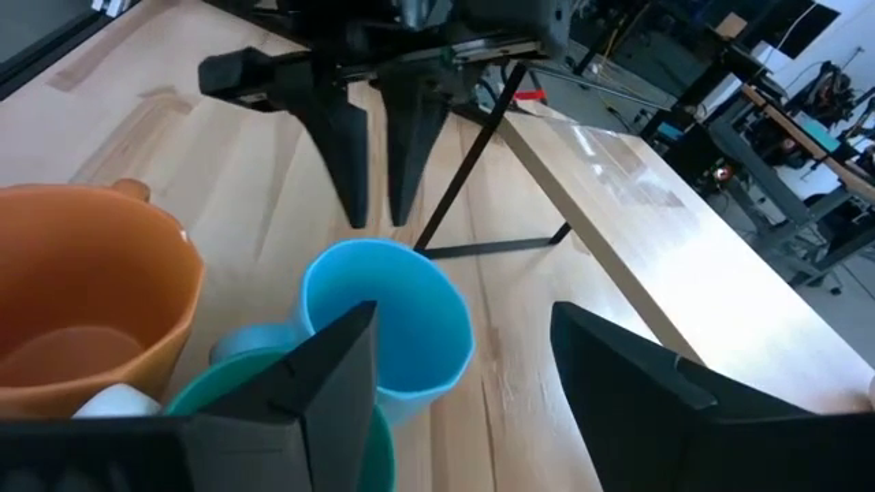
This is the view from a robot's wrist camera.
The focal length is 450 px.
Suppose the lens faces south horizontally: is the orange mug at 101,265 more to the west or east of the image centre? East
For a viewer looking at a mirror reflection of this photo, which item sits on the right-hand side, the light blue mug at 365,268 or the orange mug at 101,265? The orange mug
